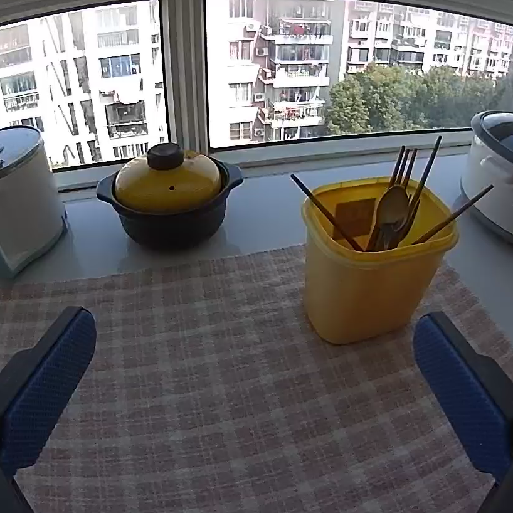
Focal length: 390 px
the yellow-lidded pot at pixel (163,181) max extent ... 142 mm.
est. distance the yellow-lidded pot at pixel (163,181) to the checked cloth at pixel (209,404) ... 272 mm.
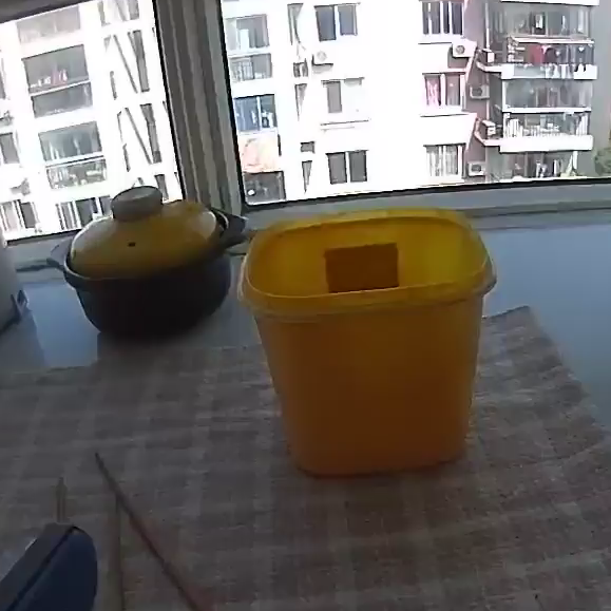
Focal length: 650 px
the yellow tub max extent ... 171 mm.
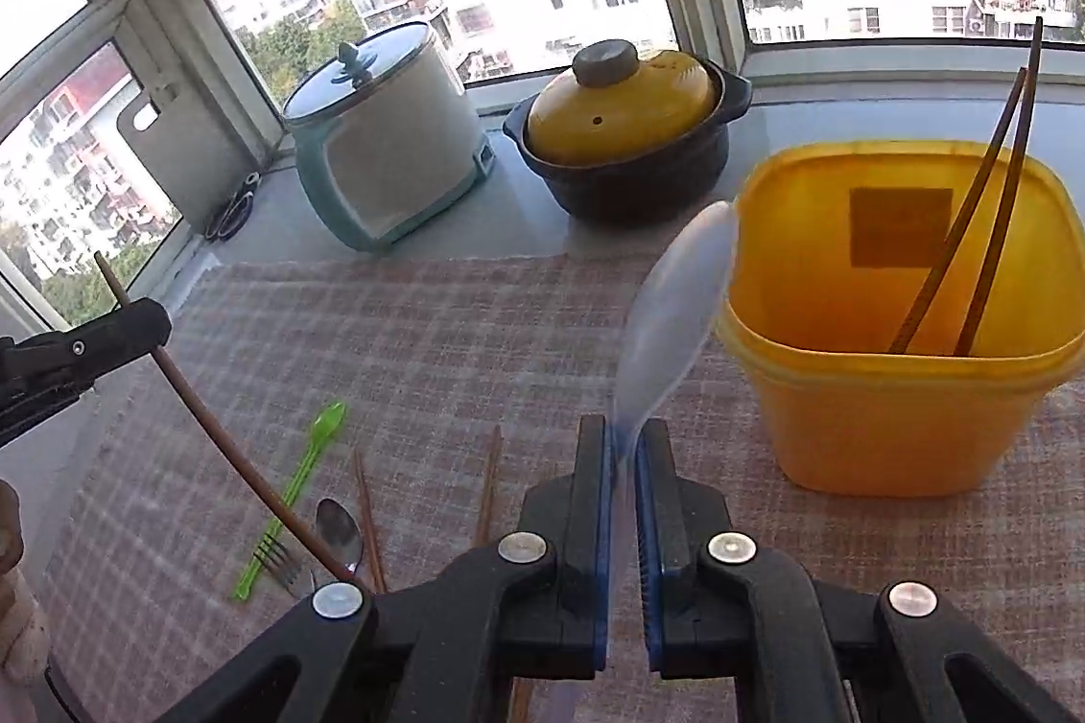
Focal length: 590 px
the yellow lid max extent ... 142 mm.
